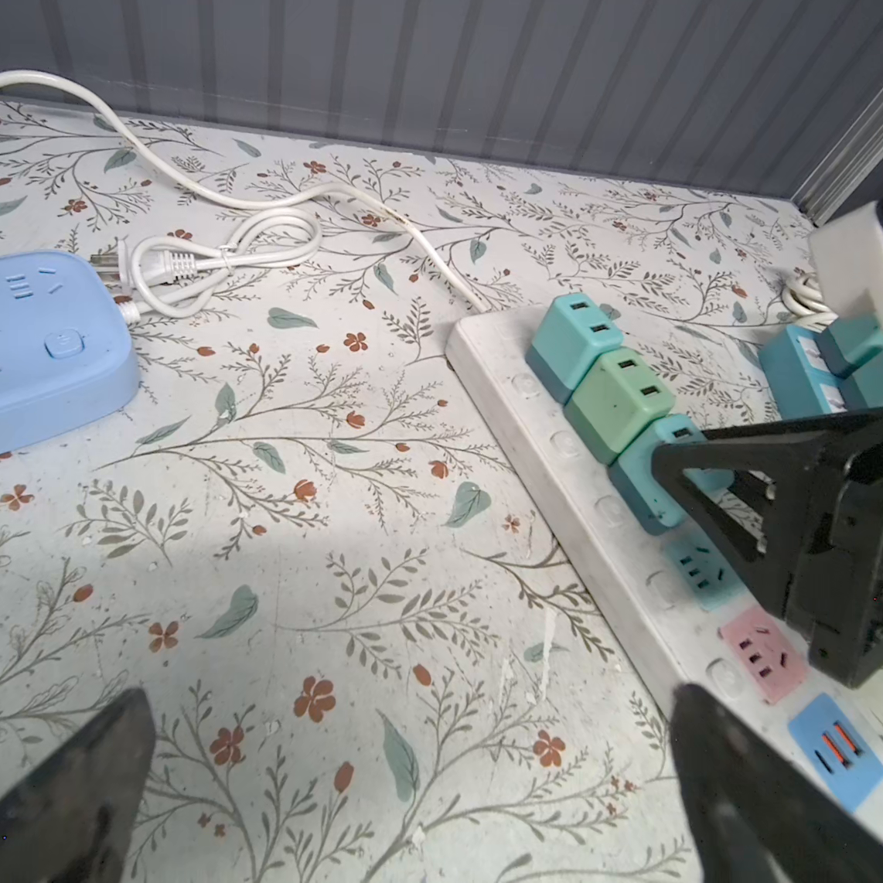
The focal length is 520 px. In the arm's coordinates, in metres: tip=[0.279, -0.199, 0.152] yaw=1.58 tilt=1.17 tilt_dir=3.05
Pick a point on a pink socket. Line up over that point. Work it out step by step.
Pink socket: pixel (760, 653)
Going straight down, the gripper lands at: (323, 809)
Gap right in the image: about 0.199 m
Gap up in the image: about 0.055 m
Image right, in the arm's axes = (cos(yaw), sin(yaw)) = (cos(1.58), sin(1.58)) = (-0.009, 1.000)
Image up, in the arm's axes = (-sin(yaw), cos(yaw)) = (-1.000, -0.009)
Move = gap right * image right + gap up * image up = 0.199 * (-0.009, 1.000) + 0.055 * (-1.000, -0.009) = (-0.057, 0.199) m
New position = tip + move = (0.279, -0.199) + (-0.057, 0.199) = (0.222, 0.000) m
Distance to move = sqrt((-0.057)^2 + 0.199^2) = 0.207 m
Lined up before moving (within 0.02 m)? 0.207 >= 0.02, so no
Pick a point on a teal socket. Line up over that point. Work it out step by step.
Teal socket: pixel (700, 571)
Going straight down, the gripper lands at: (323, 809)
Gap right in the image: about 0.180 m
Gap up in the image: about 0.092 m
Image right, in the arm's axes = (cos(yaw), sin(yaw)) = (cos(1.58), sin(1.58)) = (-0.009, 1.000)
Image up, in the arm's axes = (-sin(yaw), cos(yaw)) = (-1.000, -0.009)
Move = gap right * image right + gap up * image up = 0.180 * (-0.009, 1.000) + 0.092 * (-1.000, -0.009) = (-0.094, 0.179) m
New position = tip + move = (0.279, -0.199) + (-0.094, 0.179) = (0.185, -0.020) m
Distance to move = sqrt((-0.094)^2 + 0.179^2) = 0.202 m
Lined up before moving (within 0.02 m)? 0.202 >= 0.02, so no
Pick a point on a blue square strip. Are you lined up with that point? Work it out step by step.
Blue square strip: pixel (1, 348)
Going straight down, the gripper lands at: (323, 809)
Gap right in the image: about -0.170 m
Gap up in the image: about 0.161 m
Image right, in the arm's axes = (cos(yaw), sin(yaw)) = (cos(1.58), sin(1.58)) = (-0.009, 1.000)
Image up, in the arm's axes = (-sin(yaw), cos(yaw)) = (-1.000, -0.009)
Move = gap right * image right + gap up * image up = -0.170 * (-0.009, 1.000) + 0.161 * (-1.000, -0.009) = (-0.159, -0.171) m
New position = tip + move = (0.279, -0.199) + (-0.159, -0.171) = (0.120, -0.370) m
Distance to move = sqrt((-0.159)^2 + (-0.171)^2) = 0.233 m
Lined up (within 0.02 m)? 0.233 >= 0.02, so no
